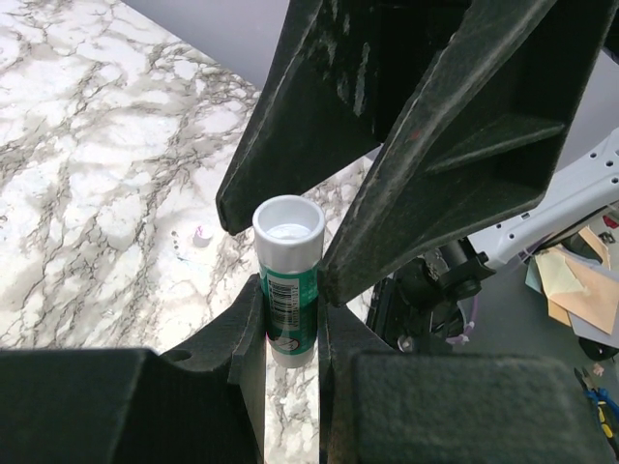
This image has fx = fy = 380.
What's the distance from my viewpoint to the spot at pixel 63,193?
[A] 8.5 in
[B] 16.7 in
B
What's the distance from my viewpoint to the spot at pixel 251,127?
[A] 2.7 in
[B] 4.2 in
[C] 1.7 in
B
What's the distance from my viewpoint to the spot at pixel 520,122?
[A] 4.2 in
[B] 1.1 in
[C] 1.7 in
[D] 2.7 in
A
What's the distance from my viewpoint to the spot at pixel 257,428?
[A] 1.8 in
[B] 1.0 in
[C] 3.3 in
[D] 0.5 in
C
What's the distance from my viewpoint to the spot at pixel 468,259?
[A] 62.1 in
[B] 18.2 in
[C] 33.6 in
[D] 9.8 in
B
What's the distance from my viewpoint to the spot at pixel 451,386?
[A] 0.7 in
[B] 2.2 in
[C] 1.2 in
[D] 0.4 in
C
